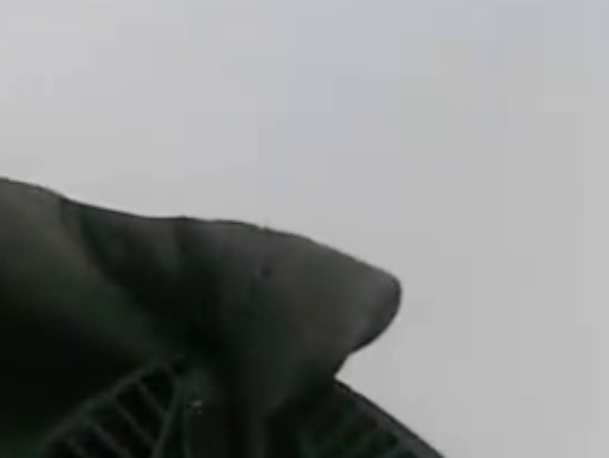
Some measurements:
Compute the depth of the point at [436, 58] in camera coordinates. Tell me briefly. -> 0.514 m or so.
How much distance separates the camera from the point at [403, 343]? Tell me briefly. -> About 0.544 m from the camera.
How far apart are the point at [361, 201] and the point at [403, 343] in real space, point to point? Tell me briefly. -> I'd say 0.081 m.
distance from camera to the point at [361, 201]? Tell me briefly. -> Looks like 0.528 m.
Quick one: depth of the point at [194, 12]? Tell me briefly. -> I'd estimate 0.496 m.
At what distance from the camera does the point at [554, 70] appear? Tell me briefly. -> Close to 0.516 m.
